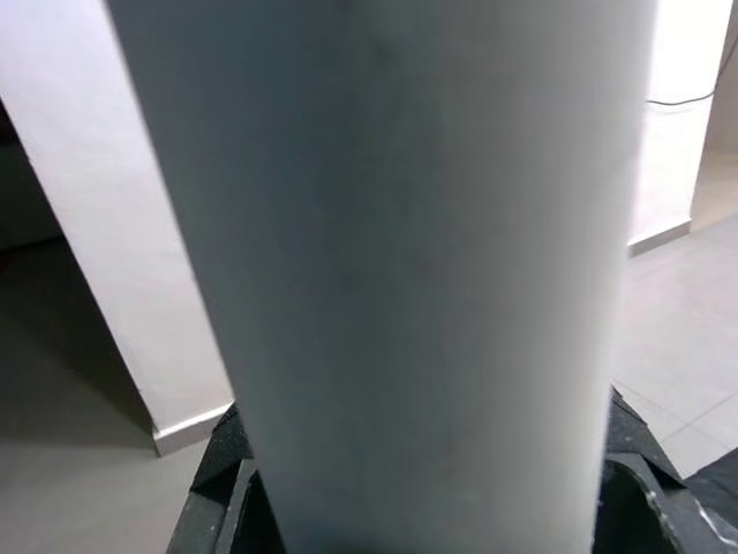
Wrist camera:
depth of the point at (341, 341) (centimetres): 7.0
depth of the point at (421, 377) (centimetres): 7.2
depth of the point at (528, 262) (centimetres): 6.8
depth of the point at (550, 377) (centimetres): 7.6
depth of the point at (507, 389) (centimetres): 7.4
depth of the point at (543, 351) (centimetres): 7.4
